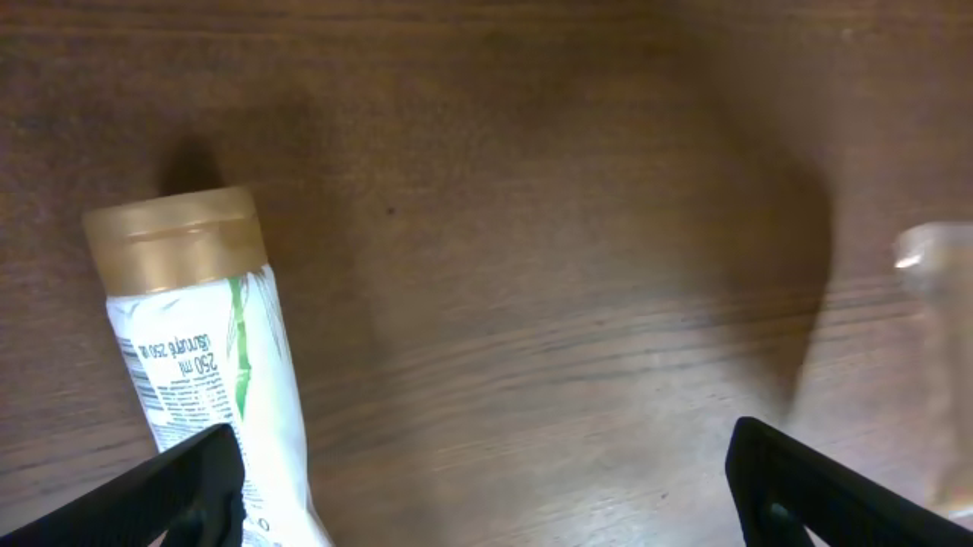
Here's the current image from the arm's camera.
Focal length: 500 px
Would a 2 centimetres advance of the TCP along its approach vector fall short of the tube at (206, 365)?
yes
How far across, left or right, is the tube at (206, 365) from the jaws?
The lateral shift required before the jaws line up with the tube at (206, 365) is 8.3 centimetres to the left.
